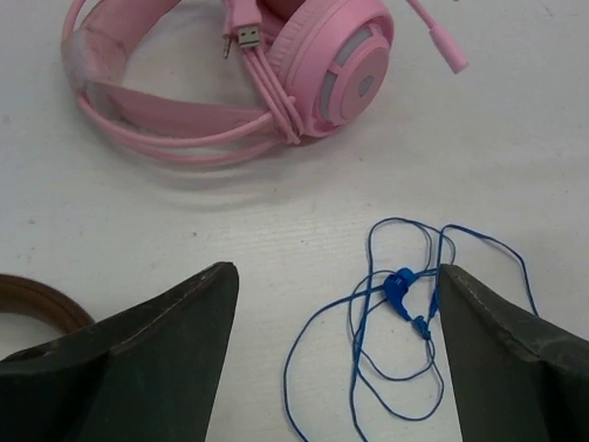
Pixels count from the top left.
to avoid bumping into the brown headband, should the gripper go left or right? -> Right.
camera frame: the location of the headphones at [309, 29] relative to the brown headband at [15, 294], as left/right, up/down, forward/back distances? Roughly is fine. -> Right: 15 centimeters, up: 15 centimeters and forward: 3 centimeters.
